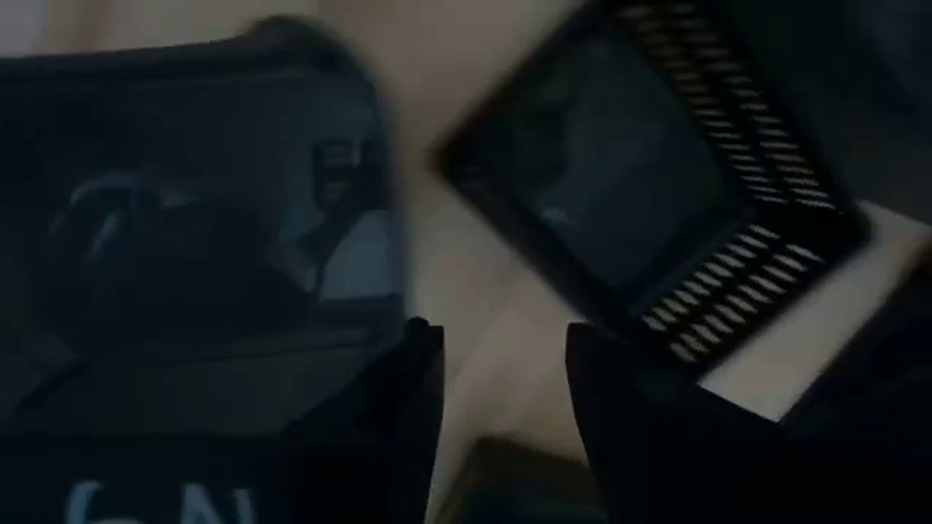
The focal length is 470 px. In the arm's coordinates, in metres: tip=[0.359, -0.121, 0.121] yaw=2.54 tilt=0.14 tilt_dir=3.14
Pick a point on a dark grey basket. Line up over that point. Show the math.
Dark grey basket: pixel (188, 246)
Spot straight below the gripper: (459, 232)
Error right in the picture ≈ -0.125 m
Error up in the picture ≈ -0.001 m
Picture right, in the arm's axes = (cos(yaw), sin(yaw)) = (cos(2.54), sin(2.54)) = (-0.824, 0.566)
Picture up, in the arm's axes = (-sin(yaw), cos(yaw)) = (-0.566, -0.824)
Move = error right × picture right + error up × picture up = -0.125 × (-0.824, 0.566) + (-0.001) × (-0.566, -0.824) = (0.104, -0.070) m
Target = tip + move = (0.359, -0.121) + (0.104, -0.070) = (0.463, -0.191) m
Length of the move = √(0.104² + (-0.070)²) = 0.125 m
Lined up already (within 0.02 m)? 0.125 ≥ 0.02, so no
